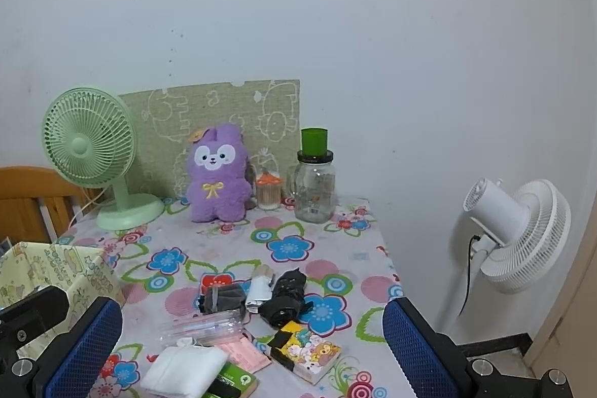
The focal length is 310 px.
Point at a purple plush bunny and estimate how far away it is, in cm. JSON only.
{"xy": [219, 189], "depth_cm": 64.0}
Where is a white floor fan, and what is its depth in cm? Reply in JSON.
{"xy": [515, 251], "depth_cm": 49.5}
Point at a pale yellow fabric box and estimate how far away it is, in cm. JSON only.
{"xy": [8, 276], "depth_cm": 37.7}
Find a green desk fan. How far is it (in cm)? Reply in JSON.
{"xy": [90, 138], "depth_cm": 52.6}
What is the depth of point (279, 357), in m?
0.318
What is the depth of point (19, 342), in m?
0.090
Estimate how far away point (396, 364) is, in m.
0.302
